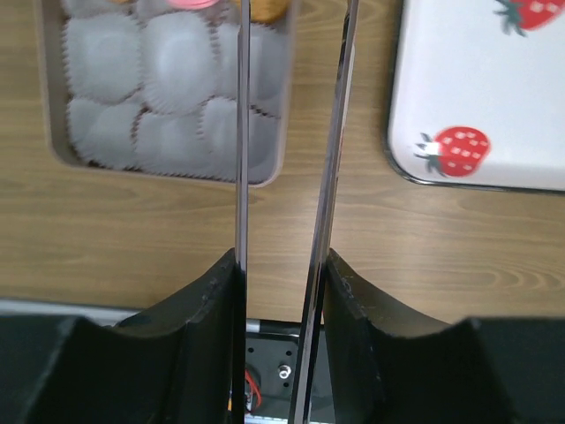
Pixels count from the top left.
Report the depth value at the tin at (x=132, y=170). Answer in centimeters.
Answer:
29.9 centimeters.
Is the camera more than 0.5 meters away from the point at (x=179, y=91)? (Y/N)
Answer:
N.
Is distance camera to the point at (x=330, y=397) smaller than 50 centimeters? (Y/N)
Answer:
Y.
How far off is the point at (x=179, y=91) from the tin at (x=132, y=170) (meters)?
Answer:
0.079 meters.
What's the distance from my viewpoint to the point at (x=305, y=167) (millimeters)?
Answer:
322 millimeters.
